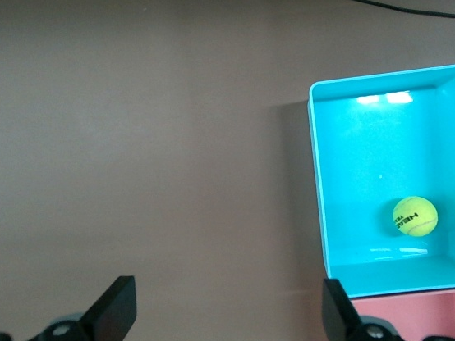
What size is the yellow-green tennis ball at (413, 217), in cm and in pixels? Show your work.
True span ≈ 6.4 cm
Edge pixels: (400, 231), (429, 202)
Span in the image = √((429 − 400)² + (231 − 202)²) = 41 px
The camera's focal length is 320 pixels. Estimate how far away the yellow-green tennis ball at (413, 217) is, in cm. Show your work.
Depth = focal length × true span ÷ span in the image = 320 × 6.4 ÷ 41 = 50.0 cm
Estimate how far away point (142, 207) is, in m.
0.574
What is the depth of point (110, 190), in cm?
57.5
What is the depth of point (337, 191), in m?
0.557
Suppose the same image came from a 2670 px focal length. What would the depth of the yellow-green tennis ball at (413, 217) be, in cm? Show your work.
Depth = focal length × true span ÷ span in the image = 2670 × 6.4 ÷ 41 = 416.8 cm
